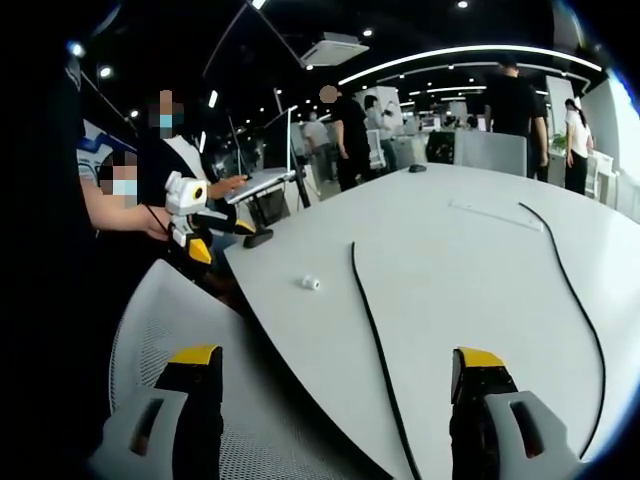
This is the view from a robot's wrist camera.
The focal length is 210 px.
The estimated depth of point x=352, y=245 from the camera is 47.5 cm.
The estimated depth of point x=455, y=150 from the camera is 97.2 cm.
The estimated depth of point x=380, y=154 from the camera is 266.7 cm.
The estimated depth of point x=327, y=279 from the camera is 38.9 cm.
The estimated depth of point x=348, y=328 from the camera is 28.0 cm.
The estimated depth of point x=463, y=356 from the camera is 8.1 cm.
